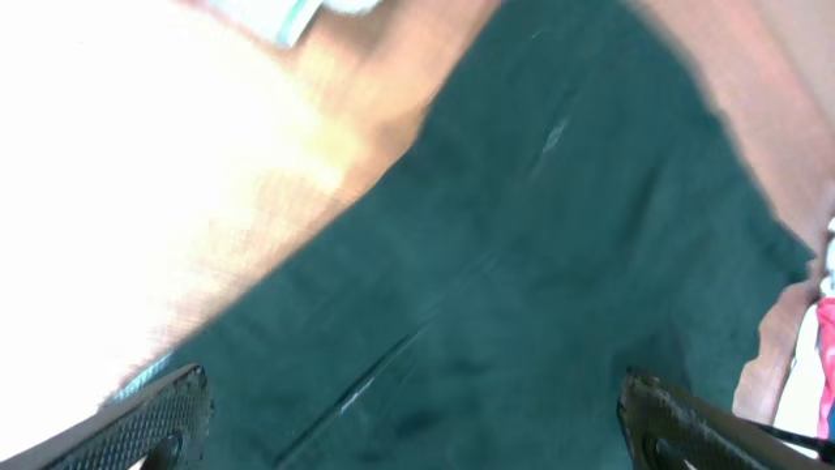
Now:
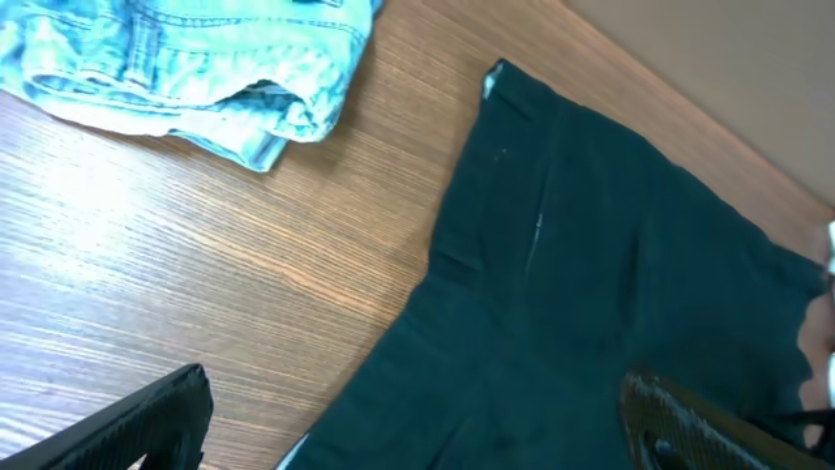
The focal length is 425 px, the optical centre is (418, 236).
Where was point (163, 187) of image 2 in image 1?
[157, 42]
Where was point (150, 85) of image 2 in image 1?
out of view
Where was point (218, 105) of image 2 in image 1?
out of view
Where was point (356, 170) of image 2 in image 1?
[398, 54]
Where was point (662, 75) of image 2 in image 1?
out of view
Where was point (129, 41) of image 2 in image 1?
out of view
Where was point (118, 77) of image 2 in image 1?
out of view
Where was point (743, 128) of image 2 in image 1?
[800, 64]
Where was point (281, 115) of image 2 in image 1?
out of view
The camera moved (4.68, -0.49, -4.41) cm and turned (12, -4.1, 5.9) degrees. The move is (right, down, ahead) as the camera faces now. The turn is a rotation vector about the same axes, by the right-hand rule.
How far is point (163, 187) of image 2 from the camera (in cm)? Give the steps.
Same point in image 1: (157, 42)
Lens distortion: small
With the camera's turn undone = (157, 42) rotated by (-12, 4.1, -5.9) degrees = (199, 170)
Parallax in x = 199 - 163 = 36 px
Pixels from centre = 199 - 418 = -219 px
Depth = (focal length * move right - pixels from centre * move ahead) / parallax = (425 * 4.68 - (-219) * (-4.41)) / 36 = (1989 - 965.79) / 36 = 1023.21 / 36 = 28.4 cm
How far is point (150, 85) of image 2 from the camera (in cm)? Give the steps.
Same point in image 1: out of view, so can't triangulate
Depth by eye ≈ 24.8 cm
